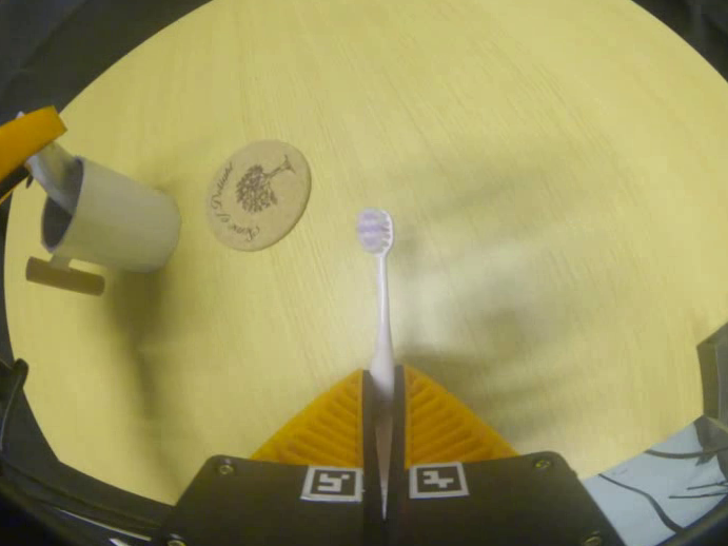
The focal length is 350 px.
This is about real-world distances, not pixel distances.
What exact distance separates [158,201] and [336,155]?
0.500 ft

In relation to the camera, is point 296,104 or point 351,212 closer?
point 351,212

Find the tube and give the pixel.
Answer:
(52,168)

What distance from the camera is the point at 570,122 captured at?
0.589ft

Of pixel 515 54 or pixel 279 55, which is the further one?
pixel 279 55

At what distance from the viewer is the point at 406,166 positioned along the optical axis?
207 mm

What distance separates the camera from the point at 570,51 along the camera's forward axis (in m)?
0.183

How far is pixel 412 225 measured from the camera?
0.200 m

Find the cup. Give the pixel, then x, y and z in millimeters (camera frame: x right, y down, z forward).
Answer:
[123,221], at (-173, -36, 195)

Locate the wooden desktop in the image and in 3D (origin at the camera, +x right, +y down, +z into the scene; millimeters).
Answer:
(549,168), at (117, -73, 181)

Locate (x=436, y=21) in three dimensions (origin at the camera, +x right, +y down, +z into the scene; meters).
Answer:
(0.063, -0.256, 0.220)

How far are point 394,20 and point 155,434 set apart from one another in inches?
19.48

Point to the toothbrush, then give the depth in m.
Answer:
(381, 306), 0.157 m

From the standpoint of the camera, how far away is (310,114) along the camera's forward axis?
0.234 metres

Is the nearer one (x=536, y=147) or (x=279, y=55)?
(x=536, y=147)

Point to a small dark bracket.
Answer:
(726, 358)

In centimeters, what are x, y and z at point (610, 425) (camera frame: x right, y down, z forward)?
(14.9, 11.4, 14.8)

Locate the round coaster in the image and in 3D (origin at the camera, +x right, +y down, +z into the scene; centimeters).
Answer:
[259, 193], at (-7.6, -6.4, 23.0)

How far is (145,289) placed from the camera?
0.256 m

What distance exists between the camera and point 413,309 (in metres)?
0.193

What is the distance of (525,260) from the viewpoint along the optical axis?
0.588ft

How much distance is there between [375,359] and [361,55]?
0.879 ft

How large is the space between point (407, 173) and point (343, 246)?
67mm
